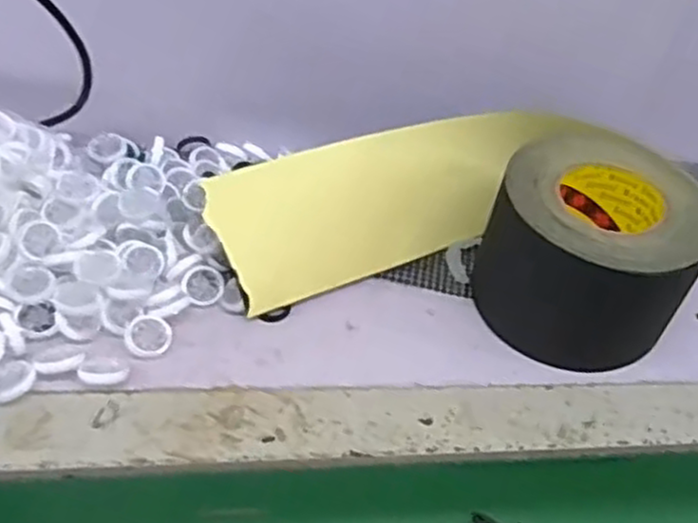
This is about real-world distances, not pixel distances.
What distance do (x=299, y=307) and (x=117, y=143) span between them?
0.203m

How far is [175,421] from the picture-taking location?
45.8cm

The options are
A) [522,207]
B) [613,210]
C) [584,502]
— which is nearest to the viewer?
[584,502]

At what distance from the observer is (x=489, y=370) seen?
1.687 feet

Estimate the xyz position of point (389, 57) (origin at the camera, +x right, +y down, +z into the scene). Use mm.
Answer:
(41, -190, 694)

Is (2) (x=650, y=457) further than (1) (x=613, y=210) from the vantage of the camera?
No

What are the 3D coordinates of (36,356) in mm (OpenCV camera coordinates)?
(-177, 54, 475)

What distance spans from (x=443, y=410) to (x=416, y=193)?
0.175m

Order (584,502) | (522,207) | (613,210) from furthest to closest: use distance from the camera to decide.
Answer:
(613,210) → (522,207) → (584,502)

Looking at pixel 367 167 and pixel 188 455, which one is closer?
pixel 188 455

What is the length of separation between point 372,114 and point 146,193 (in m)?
0.245

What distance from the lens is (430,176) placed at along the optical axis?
576 mm

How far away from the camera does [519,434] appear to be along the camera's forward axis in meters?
0.475

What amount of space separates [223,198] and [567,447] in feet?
0.920

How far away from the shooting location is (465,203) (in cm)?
59.6

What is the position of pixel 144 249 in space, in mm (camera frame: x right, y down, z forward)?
(-132, -9, 531)

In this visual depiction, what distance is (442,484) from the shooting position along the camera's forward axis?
17.55 inches

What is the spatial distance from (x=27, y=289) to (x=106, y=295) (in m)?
0.044

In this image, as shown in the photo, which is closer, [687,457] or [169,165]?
[687,457]

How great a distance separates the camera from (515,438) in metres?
0.472

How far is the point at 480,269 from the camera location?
1.822 feet

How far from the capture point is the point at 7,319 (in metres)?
0.476

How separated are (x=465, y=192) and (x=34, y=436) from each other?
13.25 inches
